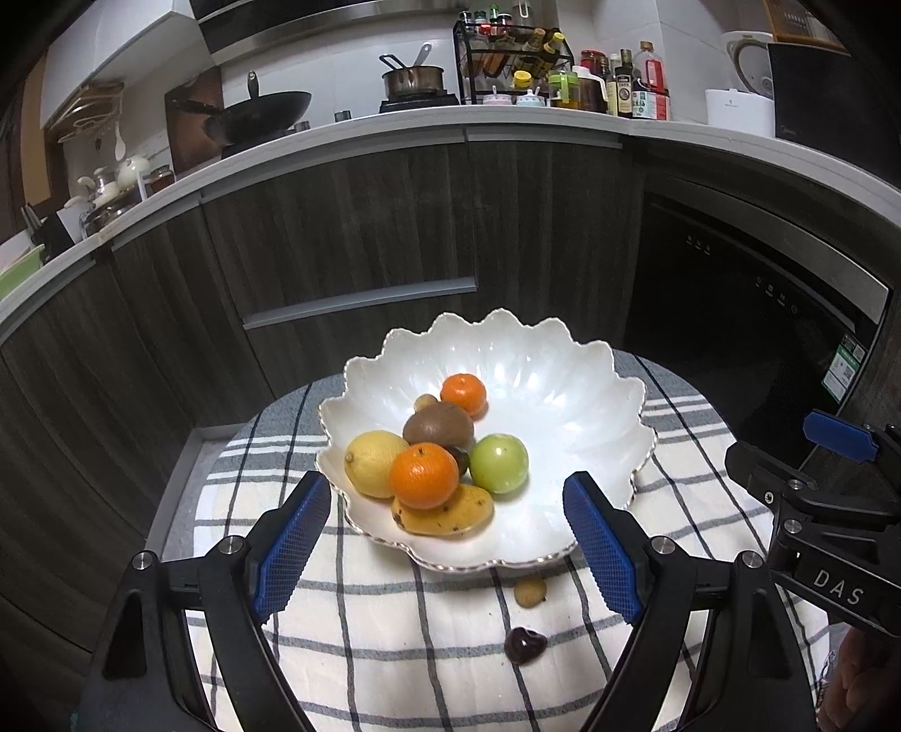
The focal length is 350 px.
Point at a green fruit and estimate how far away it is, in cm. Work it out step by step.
Position in the image: (499, 463)
Edges: (469, 463), (528, 463)
Span in the image = 528 - 469 = 59 px
Real span ~ 4.7 cm
Depth = focal length * real span / span in the image = 350 * 4.7 / 59 = 27.9 cm
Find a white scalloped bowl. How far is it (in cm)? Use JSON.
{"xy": [574, 394], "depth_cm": 34.1}
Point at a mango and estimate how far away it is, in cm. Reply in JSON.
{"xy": [451, 514], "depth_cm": 23.1}
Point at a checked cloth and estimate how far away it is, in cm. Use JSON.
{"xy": [365, 619], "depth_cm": 21.0}
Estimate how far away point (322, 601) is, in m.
0.220
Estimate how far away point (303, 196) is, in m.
0.603
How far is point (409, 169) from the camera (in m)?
0.600
